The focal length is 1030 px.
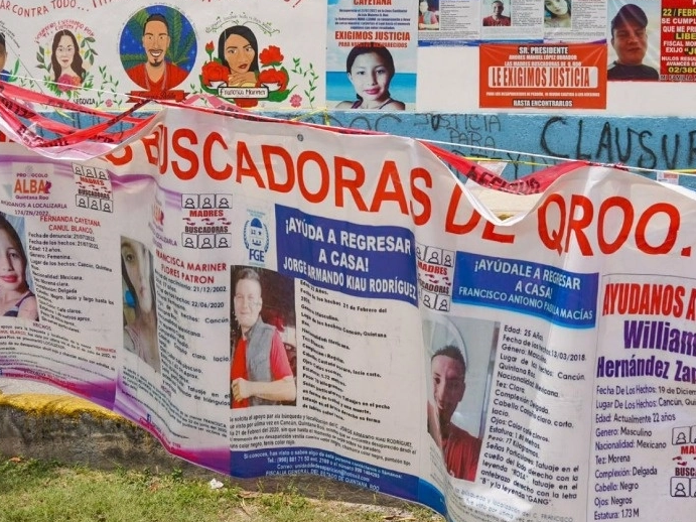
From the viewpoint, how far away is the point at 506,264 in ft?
10.1

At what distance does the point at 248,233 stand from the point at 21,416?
216cm

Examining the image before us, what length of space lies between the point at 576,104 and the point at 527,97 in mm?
761

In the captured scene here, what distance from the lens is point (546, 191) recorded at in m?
2.98

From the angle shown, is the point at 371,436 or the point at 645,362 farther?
the point at 371,436

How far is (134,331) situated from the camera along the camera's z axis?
13.5ft

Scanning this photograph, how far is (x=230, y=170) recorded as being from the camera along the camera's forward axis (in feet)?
11.9

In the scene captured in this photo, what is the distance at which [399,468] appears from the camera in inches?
138

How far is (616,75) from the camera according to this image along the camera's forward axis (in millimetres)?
15443

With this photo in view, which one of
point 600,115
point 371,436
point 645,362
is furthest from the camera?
point 600,115

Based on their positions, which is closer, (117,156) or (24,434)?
(117,156)

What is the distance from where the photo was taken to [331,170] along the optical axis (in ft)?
11.2

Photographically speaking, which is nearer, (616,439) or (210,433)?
(616,439)

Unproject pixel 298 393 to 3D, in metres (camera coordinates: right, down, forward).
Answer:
(-0.17, 0.47, 3.64)

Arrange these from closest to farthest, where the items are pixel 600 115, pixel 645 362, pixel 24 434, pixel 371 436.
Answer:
pixel 645 362, pixel 371 436, pixel 24 434, pixel 600 115

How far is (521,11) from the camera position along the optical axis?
1556cm

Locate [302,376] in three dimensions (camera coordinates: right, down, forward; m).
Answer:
(-0.16, 0.40, 3.62)

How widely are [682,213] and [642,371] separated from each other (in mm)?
471

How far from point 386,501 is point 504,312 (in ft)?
6.01

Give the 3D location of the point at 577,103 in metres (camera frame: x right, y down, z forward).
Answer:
(3.53, -2.42, 15.62)

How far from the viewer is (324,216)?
3.43m

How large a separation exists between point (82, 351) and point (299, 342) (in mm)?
1191

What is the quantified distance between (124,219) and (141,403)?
0.74m
